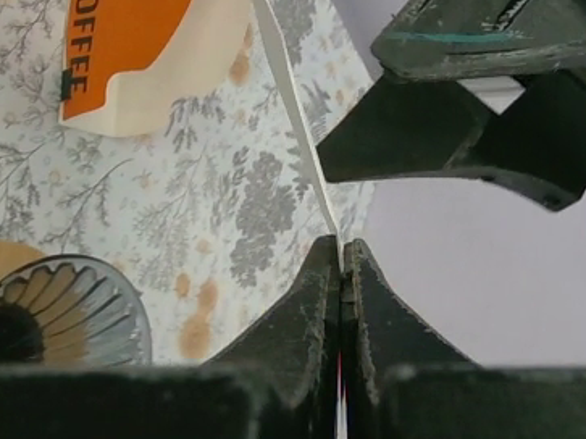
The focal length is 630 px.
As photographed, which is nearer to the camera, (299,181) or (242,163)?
(242,163)

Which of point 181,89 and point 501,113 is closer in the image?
point 501,113

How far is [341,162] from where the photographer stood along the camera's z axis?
241mm

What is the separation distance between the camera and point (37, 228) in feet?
1.569

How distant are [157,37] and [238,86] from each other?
234 mm

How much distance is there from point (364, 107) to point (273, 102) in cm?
48.3

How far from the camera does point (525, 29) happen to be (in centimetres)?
16.8

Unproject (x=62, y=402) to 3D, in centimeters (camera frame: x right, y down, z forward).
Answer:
(-1.2, 0.9, 3.5)

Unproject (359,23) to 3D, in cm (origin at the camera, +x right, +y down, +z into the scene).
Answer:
(10.1, -29.7, 93.7)

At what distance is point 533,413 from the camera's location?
0.105 feet

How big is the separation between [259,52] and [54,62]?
0.865 ft

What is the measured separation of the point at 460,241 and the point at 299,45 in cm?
33.2

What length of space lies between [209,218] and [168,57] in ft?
0.595

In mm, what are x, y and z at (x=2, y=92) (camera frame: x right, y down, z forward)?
(-200, -88, 450)

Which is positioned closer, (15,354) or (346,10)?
(15,354)

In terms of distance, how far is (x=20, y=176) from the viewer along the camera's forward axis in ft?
1.526

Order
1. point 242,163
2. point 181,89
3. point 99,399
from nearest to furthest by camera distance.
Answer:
point 99,399
point 181,89
point 242,163

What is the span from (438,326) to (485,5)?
2.157 ft

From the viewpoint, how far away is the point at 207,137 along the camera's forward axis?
63.1 cm

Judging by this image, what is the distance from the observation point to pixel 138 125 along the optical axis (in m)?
0.524

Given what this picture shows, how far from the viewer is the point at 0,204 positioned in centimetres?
45.4

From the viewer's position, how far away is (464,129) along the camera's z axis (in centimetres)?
25.6

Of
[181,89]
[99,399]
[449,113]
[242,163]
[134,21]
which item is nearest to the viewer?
[99,399]
